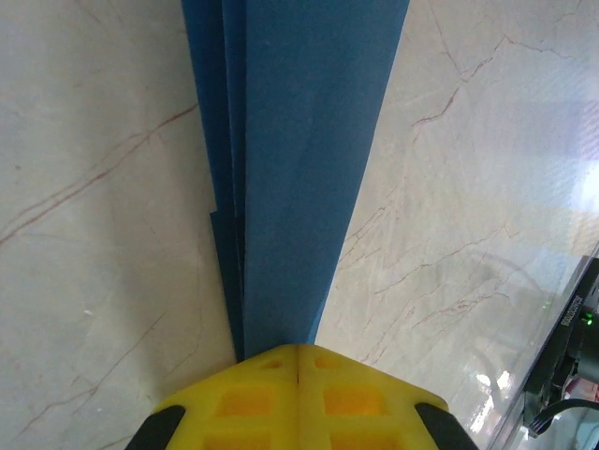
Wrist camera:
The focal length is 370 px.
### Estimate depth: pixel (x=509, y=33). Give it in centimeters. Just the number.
14.2

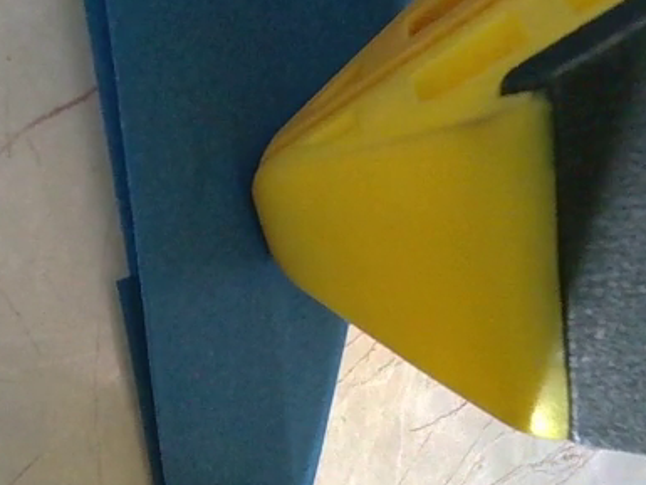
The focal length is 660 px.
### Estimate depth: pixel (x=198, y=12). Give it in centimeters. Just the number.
6.9

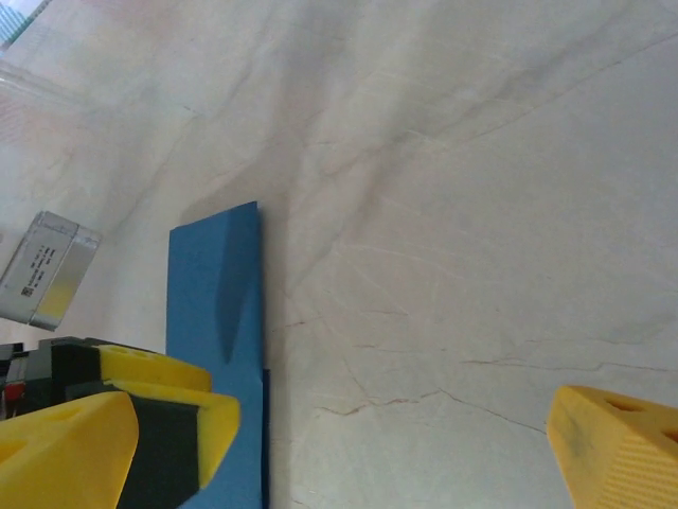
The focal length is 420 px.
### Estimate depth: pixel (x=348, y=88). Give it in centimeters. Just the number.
23.1

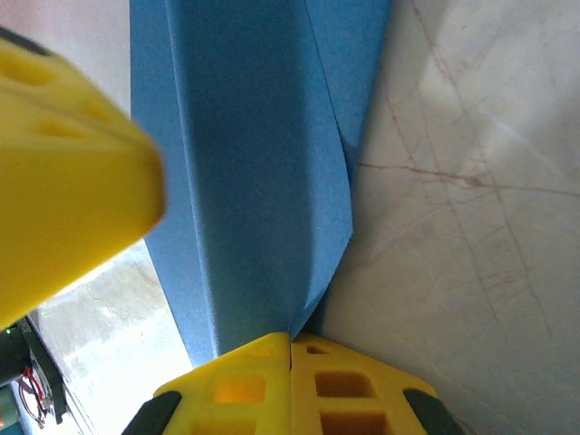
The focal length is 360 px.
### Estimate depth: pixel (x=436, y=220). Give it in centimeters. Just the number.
6.2

